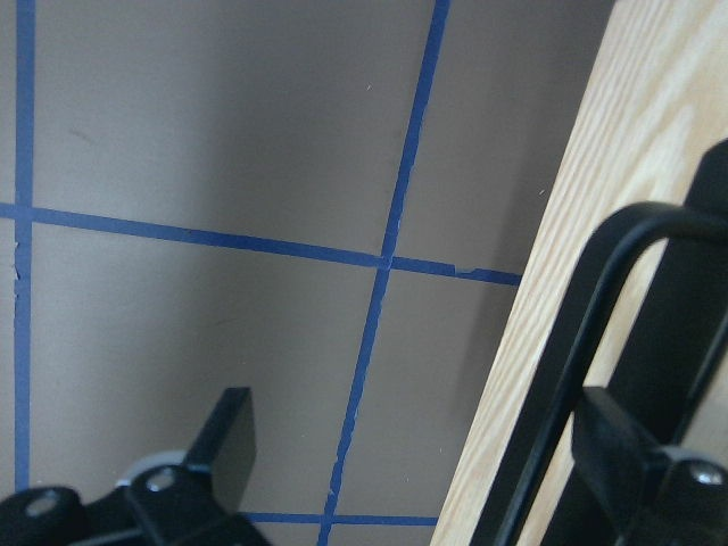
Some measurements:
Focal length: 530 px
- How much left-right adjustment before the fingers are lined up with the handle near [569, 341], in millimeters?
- 37 millimeters to the right
